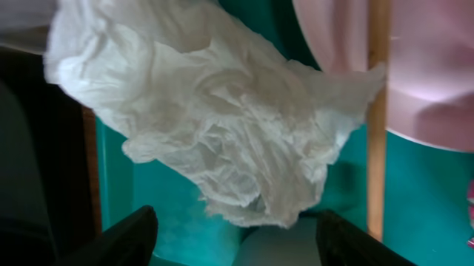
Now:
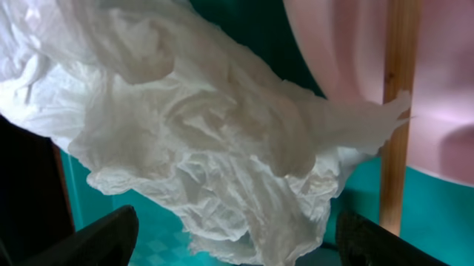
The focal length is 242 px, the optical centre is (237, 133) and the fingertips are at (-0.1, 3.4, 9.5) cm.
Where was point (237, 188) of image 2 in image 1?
[250, 153]
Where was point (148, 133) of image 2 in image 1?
[177, 107]
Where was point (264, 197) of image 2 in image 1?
[272, 162]
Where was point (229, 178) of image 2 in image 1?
[243, 144]
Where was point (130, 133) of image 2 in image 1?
[162, 106]
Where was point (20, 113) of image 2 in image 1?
[75, 86]
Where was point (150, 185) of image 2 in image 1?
[173, 156]
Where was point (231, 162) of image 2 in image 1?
[245, 130]
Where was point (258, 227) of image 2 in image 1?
[267, 187]
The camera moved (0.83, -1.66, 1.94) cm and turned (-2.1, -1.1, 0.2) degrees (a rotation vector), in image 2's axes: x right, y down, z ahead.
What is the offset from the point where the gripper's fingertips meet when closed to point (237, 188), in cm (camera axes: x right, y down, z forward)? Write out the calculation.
Same point in image 1: (250, 153)
Lens distortion: small
With the camera's turn undone = (250, 153) rotated by (2.1, 1.1, -0.2) degrees = (255, 144)
Shift in y = 144 − 188 = -44 px
Pixels from centre = 144 − 133 = 11 px
Depth = (focal length × move down − pixels from centre × move ahead) / shift = (242 × (-1.66) − 11 × 1.94) / (-44) = (-401.72 − 21.34) / (-44) = -423.06 / (-44) = 9.6 cm
Right of the camera = (x − centre x) × depth / focal length = (237 − 237) × 9.6 / 242 = 0.0 cm
Down from the camera = (y − centre y) × depth / focal length = (188 − 133) × 9.6 / 242 = 2.2 cm
Offset = (right, down, depth) − fingertips = (0.0, 2.2, 9.6) − (-0.1, 3.4, 9.5) = (0.1, -1.2, 0.1) cm
Between the fingers? maybe
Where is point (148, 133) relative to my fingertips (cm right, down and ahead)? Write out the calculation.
Same point in image 1: (177, 107)
Lens distortion: small
With the camera's turn undone = (177, 107) rotated by (2.1, 1.1, -0.2) degrees = (182, 98)
Shift in y = 98 − 133 = -35 px
Pixels from centre = 98 − 133 = -35 px
Depth = (focal length × move down − pixels from centre × move ahead) / shift = (242 × (-1.66) − (-35) × 1.94) / (-35) = (-401.72 − (-67.9)) / (-35) = -333.82 / (-35) = 9.5 cm
Right of the camera = (x − centre x) × depth / focal length = (148 − 237) × 9.5 / 242 = -3.5 cm
Down from the camera = (y − centre y) × depth / focal length = (133 − 133) × 9.5 / 242 = 0.0 cm
Offset = (right, down, depth) − fingertips = (-3.5, 0.0, 9.5) − (-0.1, 3.4, 9.5) = (-3.4, -3.4, 0.0) cm
Between the fingers? no
